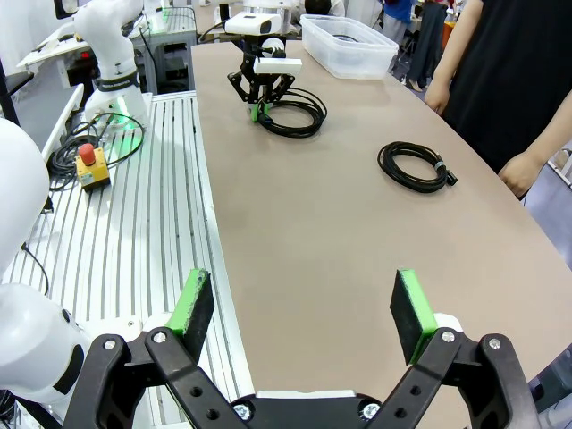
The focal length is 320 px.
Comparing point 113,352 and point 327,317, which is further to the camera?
point 327,317

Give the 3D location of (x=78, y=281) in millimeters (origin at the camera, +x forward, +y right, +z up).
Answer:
(520, -397, -110)

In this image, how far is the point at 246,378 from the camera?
44.7cm

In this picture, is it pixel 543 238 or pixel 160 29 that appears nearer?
pixel 543 238

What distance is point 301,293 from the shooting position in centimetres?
38.8

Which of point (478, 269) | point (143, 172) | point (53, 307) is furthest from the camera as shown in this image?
point (143, 172)

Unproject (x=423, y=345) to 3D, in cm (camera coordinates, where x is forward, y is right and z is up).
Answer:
(10.1, 4.8, -4.3)

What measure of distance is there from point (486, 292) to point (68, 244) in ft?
2.531

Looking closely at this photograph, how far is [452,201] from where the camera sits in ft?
1.733

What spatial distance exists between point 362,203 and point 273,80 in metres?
0.300

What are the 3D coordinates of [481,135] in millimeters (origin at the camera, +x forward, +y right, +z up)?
(758, 536, 242)

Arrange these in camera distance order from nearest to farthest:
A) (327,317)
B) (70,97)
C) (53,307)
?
(53,307) < (327,317) < (70,97)

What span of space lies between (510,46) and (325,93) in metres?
0.510

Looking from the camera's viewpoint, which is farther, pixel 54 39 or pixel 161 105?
pixel 54 39

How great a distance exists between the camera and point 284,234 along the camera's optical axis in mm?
447

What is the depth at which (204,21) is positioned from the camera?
1.815 metres

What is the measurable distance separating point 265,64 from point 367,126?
262 millimetres

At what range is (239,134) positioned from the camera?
0.605 meters

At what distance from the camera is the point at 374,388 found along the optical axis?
12.27 inches

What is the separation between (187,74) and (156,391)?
8.221 ft

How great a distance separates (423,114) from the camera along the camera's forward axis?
2.448 ft

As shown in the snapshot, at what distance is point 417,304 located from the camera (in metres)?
0.111

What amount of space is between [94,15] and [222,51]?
0.457 meters
